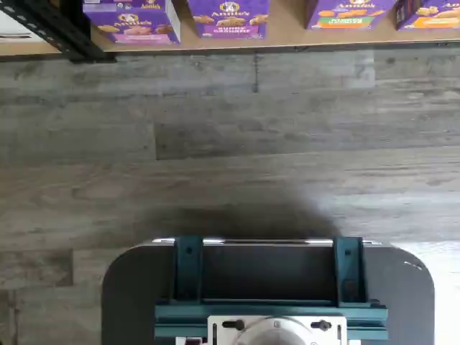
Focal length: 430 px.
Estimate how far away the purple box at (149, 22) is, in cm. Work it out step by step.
Real size ≈ 17.0 cm
Opposite edges: (93, 22), (180, 22)
Size in pixels = 180 − 93 = 87 px
Distance = focal length × real size / size in pixels = 430 × 17.0 / 87 = 84.0 cm
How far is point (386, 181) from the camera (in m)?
0.978
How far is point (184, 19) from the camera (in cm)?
92.0
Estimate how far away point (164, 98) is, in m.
0.995
